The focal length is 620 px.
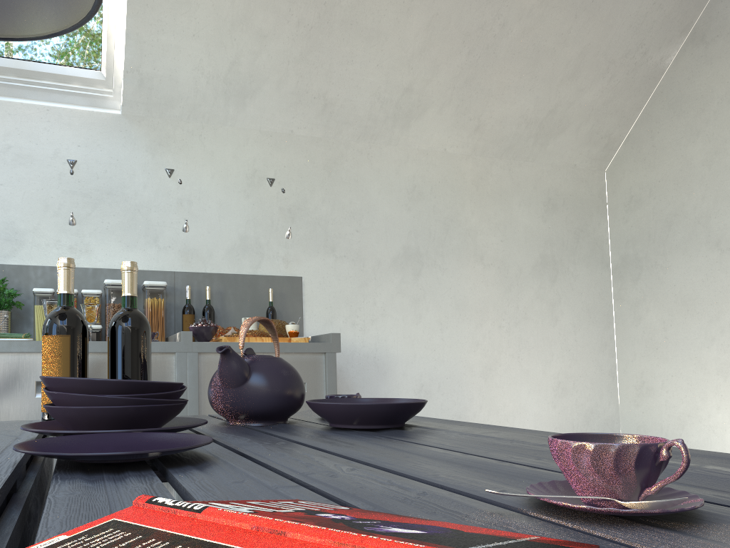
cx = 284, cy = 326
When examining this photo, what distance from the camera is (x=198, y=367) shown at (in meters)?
2.97

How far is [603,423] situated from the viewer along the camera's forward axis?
4.42 m

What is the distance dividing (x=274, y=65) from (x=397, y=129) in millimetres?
925

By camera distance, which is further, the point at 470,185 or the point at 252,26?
the point at 470,185

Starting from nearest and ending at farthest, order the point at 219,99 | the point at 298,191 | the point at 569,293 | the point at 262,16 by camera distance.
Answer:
the point at 262,16
the point at 219,99
the point at 298,191
the point at 569,293

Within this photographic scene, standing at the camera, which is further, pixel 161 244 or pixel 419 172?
pixel 419 172

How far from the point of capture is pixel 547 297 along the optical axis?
435cm

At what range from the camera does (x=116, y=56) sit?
11.1 ft

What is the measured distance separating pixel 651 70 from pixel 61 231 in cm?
388

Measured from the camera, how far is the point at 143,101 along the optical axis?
349 cm

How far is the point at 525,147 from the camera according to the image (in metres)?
4.30

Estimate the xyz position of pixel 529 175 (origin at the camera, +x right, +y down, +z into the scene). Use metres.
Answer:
(1.71, -1.07, 4.38)

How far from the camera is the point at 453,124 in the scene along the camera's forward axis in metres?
4.05

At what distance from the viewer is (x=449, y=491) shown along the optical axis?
0.56 meters

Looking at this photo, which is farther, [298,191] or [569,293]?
[569,293]

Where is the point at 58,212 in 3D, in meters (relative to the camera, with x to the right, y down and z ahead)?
(-1.23, -0.62, 3.36)

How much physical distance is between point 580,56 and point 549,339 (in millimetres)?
1833

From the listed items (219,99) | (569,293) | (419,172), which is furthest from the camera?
(569,293)

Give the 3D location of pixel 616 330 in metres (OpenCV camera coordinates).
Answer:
(2.38, 0.03, 4.51)

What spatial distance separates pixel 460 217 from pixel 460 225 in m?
0.05

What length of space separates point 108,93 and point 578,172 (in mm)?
3281

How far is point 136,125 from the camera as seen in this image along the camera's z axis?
11.6 feet

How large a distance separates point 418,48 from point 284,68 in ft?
2.64
